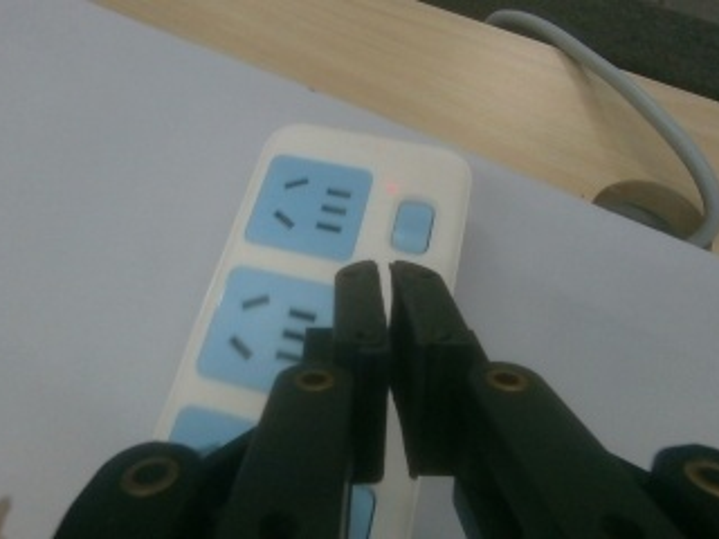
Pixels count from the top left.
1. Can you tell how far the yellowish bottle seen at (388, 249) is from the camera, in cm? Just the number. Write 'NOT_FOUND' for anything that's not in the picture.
NOT_FOUND
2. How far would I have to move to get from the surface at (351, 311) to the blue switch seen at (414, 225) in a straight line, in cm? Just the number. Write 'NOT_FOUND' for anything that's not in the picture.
7.3
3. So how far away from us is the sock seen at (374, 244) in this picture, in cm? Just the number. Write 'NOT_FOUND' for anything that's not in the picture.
NOT_FOUND
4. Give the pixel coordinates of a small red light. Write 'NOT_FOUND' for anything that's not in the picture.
(389, 189)
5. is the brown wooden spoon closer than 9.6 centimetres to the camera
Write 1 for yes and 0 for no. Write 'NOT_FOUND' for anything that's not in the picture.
NOT_FOUND
